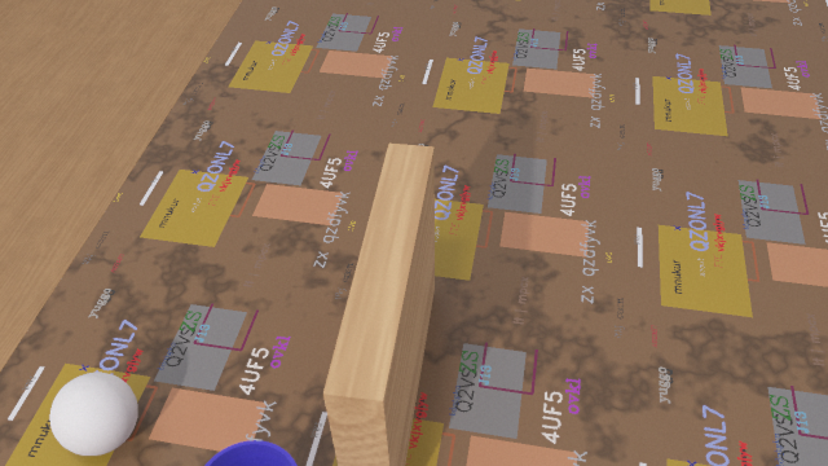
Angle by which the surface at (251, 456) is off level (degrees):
90
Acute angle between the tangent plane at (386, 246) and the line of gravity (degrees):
90
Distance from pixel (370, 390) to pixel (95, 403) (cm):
17
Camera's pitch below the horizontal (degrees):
47
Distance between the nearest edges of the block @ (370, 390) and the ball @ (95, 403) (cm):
12
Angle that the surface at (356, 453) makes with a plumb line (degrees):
0
